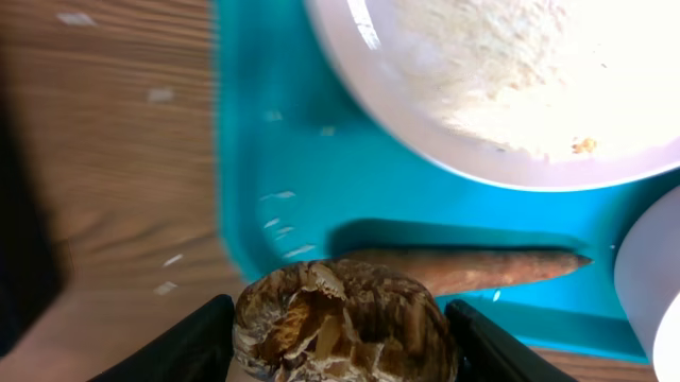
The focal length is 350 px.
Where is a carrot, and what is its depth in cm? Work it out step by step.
Location: (454, 271)
Endpoints: (467, 250), (467, 290)
Span in pixels = 290 − 250 = 40 px
Real span ≈ 2.0 cm
Depth = focal length × real span ÷ span in pixels = 350 × 2.0 ÷ 40 = 17.5 cm
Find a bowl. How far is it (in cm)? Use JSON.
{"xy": [353, 22], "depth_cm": 12.6}
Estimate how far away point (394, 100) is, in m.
0.138
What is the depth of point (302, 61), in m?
0.144
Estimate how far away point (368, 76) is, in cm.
13.2
